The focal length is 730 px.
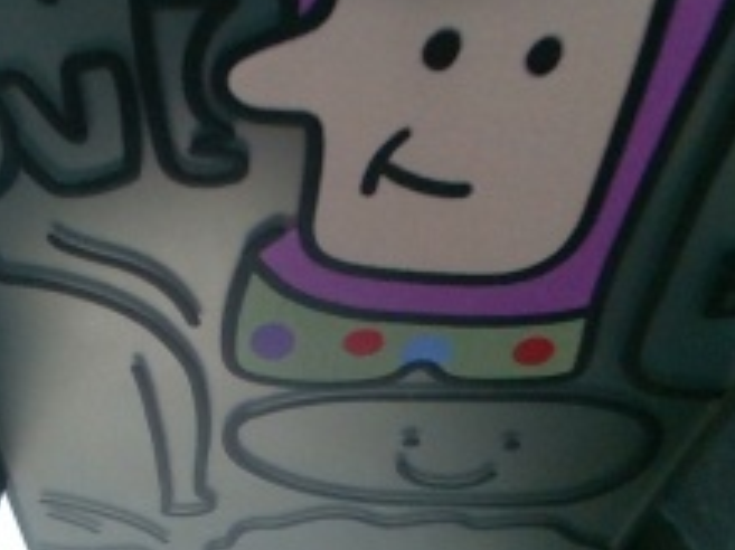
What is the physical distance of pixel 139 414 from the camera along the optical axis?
63 mm

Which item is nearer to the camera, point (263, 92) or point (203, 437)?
point (263, 92)

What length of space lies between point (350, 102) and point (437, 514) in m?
0.056

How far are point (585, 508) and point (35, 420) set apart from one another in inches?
2.12

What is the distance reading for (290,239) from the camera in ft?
0.172

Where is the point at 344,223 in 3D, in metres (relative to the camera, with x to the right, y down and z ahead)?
(-0.002, -0.004, 0.052)

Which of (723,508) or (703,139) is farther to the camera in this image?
(723,508)

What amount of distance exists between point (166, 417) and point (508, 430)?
31mm

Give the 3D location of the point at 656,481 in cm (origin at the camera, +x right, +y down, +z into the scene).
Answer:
(2.7, 1.9, 7.4)

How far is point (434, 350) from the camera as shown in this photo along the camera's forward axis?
0.060 meters

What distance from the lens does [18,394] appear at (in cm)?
6.1

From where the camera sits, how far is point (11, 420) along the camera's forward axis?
0.063m

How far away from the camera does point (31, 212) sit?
0.049m

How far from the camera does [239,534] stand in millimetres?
83

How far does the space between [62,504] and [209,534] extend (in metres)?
0.016

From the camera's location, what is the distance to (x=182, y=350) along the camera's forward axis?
5.8 cm

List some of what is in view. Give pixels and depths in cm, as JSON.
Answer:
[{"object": "case", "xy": [333, 296], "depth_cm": 5.6}]
